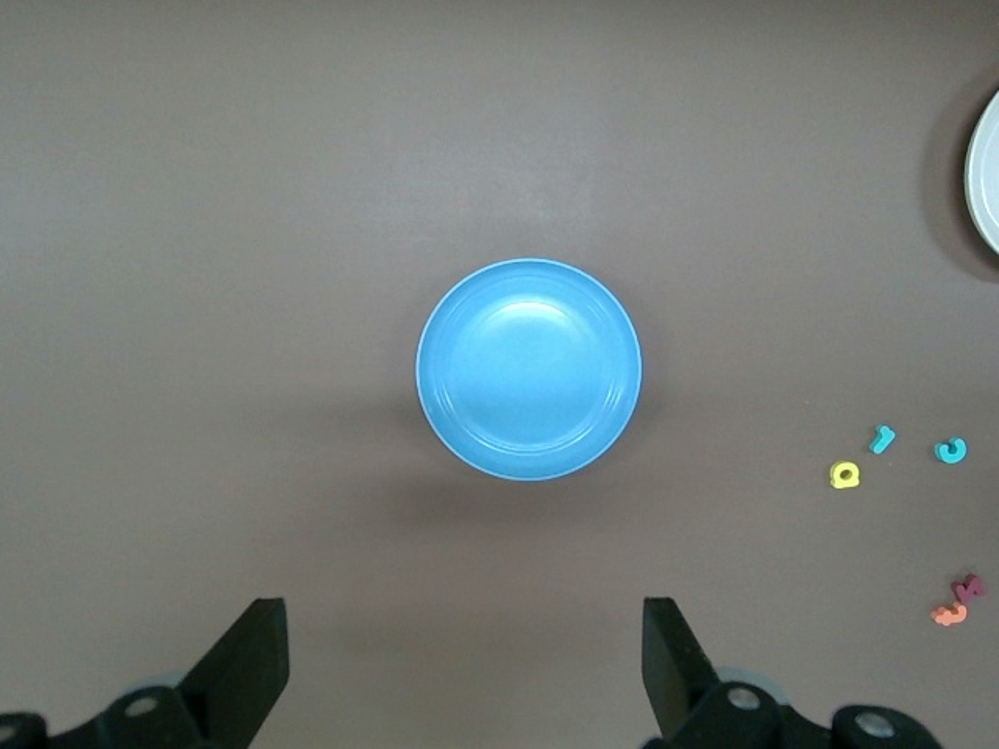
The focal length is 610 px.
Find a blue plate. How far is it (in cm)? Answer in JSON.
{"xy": [529, 370], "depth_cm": 55.2}
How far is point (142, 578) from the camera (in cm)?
58.6
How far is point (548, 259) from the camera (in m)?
0.521
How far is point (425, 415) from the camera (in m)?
0.563
